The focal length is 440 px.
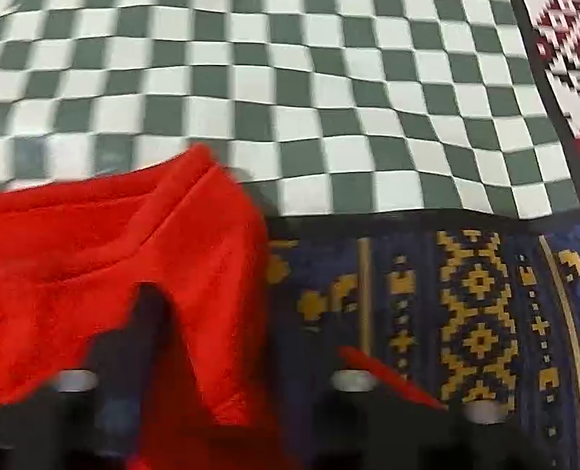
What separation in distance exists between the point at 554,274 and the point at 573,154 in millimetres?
55

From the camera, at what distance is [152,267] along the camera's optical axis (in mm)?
110

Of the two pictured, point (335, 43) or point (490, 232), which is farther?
point (335, 43)

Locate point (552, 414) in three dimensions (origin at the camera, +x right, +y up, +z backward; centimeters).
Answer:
(8.4, -5.7, -11.2)

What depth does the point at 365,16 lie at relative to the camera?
16.5cm

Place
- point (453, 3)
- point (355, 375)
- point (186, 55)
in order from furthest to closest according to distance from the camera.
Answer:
point (453, 3) > point (186, 55) > point (355, 375)

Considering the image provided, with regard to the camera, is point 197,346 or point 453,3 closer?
point 197,346

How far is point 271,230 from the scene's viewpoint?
13.1 cm

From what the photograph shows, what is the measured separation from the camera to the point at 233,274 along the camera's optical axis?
104mm

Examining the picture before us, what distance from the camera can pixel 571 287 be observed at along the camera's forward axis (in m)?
0.13

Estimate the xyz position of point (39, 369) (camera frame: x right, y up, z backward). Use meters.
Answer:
(-0.072, -0.042, -0.112)

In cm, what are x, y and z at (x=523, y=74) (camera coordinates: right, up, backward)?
(10.6, 6.6, -16.6)

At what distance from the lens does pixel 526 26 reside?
0.17m

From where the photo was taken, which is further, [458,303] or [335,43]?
[335,43]

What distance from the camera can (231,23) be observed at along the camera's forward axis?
15.5 centimetres

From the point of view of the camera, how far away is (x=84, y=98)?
0.13m

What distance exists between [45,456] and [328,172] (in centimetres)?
11.1

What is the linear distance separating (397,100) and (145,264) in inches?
4.28

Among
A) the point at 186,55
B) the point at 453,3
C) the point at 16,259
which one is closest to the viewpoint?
the point at 16,259

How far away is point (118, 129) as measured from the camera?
0.13 meters

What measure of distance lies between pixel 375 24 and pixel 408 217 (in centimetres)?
8.5

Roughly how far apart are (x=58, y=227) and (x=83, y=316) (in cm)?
2.9

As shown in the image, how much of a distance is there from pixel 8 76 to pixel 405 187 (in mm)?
144
